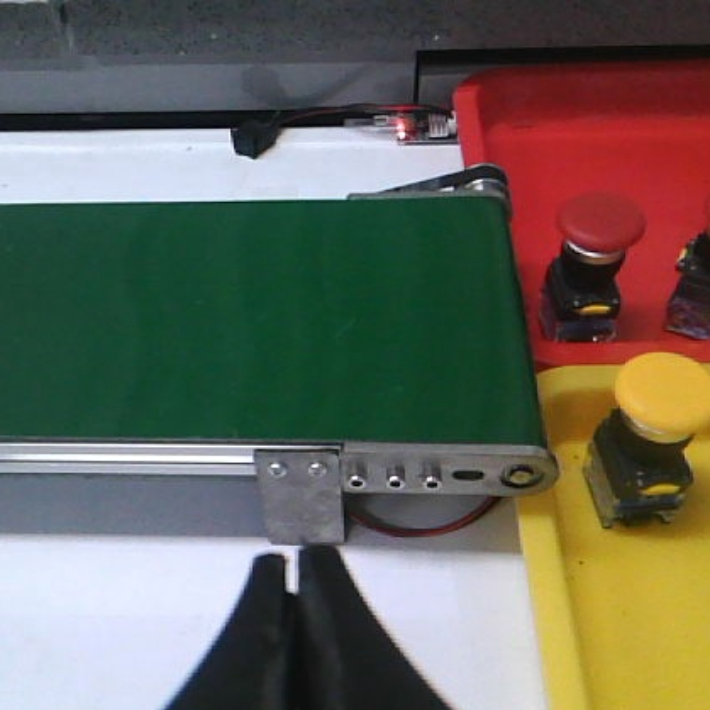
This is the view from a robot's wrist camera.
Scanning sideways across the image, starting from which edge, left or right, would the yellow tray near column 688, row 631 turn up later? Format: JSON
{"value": "left"}
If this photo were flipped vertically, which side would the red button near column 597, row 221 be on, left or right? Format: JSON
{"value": "right"}
